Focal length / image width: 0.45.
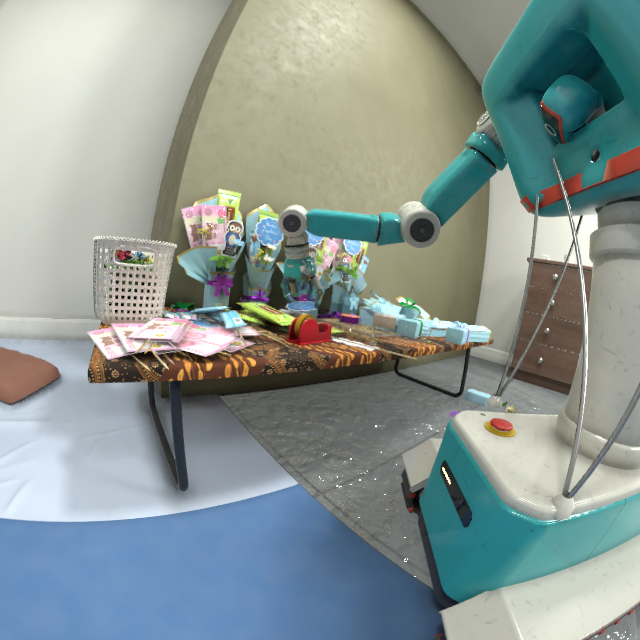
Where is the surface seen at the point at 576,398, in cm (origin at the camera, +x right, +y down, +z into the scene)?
(33.8, 10.3, 26.0)

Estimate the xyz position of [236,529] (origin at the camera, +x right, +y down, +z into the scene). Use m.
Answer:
(-0.129, 0.324, 0.348)

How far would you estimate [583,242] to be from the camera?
137.9cm

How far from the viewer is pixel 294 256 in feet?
2.142

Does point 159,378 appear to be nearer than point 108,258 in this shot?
Yes

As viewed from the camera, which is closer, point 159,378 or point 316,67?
point 159,378

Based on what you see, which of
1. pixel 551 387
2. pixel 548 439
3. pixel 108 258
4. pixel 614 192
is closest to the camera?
pixel 614 192

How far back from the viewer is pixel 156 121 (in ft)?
3.284

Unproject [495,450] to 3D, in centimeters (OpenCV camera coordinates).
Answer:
(19.3, 14.4, 25.1)

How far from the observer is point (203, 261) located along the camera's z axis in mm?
654

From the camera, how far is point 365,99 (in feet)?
3.159

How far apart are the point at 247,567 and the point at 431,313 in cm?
153.4

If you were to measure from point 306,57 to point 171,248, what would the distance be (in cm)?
93.1

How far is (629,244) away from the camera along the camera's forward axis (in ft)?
0.597

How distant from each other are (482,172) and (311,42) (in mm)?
885

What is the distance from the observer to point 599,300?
240mm

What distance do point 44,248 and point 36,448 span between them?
3.249 feet

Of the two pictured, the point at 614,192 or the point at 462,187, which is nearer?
the point at 614,192

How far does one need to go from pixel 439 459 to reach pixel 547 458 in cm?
15.1

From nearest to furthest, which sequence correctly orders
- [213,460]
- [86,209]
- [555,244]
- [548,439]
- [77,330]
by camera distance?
[548,439] < [213,460] < [86,209] < [77,330] < [555,244]

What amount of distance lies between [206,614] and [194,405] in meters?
0.598

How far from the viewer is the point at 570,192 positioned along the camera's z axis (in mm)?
261

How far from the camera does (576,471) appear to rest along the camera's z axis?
0.189 meters
